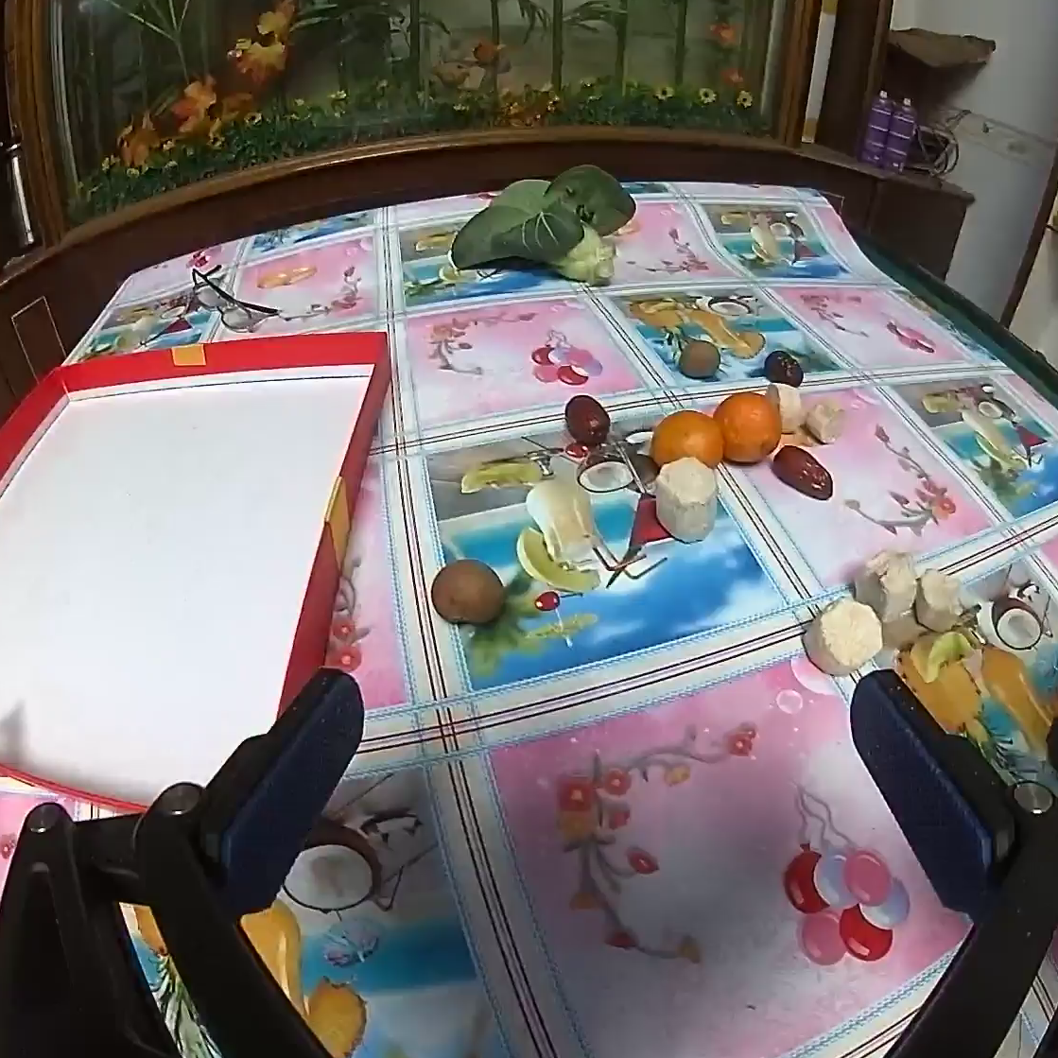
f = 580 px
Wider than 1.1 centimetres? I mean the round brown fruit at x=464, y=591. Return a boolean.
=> true
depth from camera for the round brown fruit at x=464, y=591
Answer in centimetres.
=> I'd say 18.3 centimetres.
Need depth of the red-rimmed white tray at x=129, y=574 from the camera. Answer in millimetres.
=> Somewhere near 179 millimetres.
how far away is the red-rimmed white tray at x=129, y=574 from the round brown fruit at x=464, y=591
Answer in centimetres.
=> Just about 15.1 centimetres.
